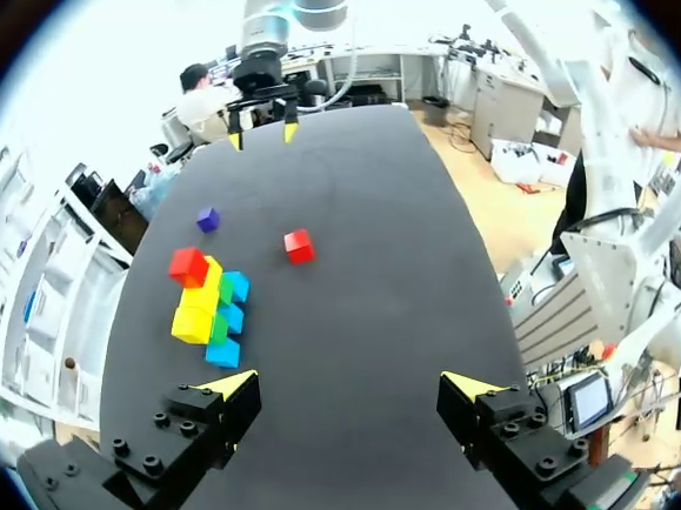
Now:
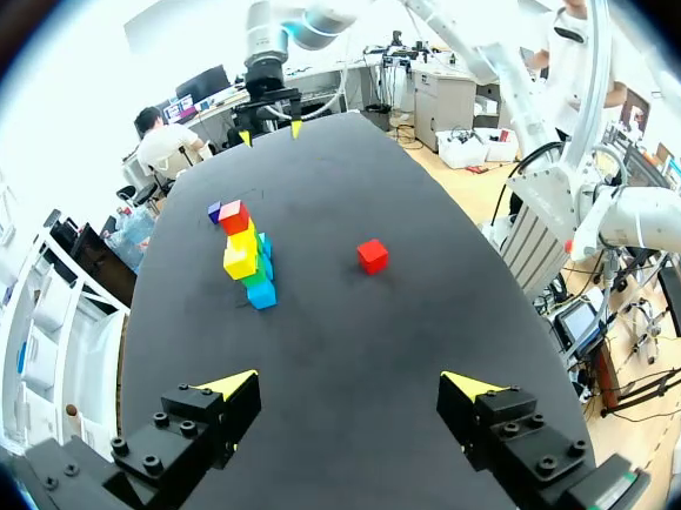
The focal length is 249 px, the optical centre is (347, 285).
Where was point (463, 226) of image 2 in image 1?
[492, 313]
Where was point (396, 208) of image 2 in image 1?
[413, 266]
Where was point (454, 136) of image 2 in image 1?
[511, 148]
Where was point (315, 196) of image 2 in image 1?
[317, 222]
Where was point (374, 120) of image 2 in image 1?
[428, 113]
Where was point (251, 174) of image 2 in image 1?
[259, 170]
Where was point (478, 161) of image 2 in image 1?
[530, 180]
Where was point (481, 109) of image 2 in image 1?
[544, 126]
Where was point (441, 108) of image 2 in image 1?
[502, 115]
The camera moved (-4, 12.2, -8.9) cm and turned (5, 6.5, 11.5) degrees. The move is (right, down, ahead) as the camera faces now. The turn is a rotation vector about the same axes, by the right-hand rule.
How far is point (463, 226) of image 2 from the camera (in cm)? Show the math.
Match in image 1: (492, 313)
Lens distortion: too large to triangulate
Depth by eye ≈ 36.7 cm
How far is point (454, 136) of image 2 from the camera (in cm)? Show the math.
Match in image 1: (511, 148)
Lens distortion: too large to triangulate
Depth by eye ≈ 162.2 cm
